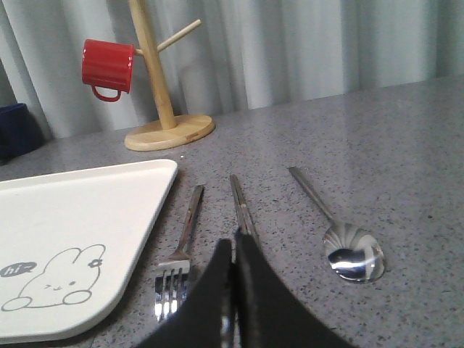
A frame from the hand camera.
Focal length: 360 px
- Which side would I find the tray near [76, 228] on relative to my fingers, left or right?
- The tray near [76, 228]? left.
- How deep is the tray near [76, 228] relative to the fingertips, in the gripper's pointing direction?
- 20.9 cm or so.
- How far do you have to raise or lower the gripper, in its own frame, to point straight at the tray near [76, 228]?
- The gripper should go 10.9 cm down.
